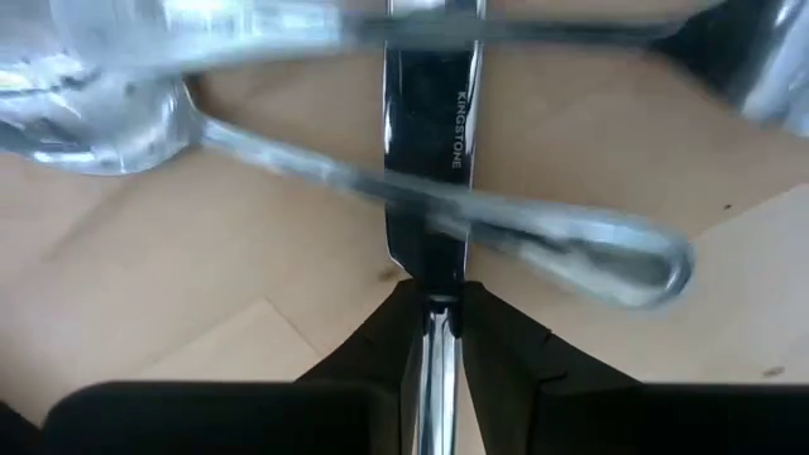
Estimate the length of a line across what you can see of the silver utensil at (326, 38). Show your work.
Real span ≈ 11.7 cm
Endpoints: (66, 38), (657, 38)
Apparent span = 657 − 66 = 591 px
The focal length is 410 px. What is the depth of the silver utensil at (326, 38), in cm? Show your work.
Distance = focal length × real span / apparent span = 410 × 11.7 / 591 = 8.1 cm
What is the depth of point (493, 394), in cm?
7.9
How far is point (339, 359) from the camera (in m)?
0.065
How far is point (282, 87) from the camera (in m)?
0.088
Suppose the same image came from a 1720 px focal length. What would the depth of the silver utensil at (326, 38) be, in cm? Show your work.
Distance = focal length × real span / apparent span = 1720 × 11.7 / 591 = 34.1 cm
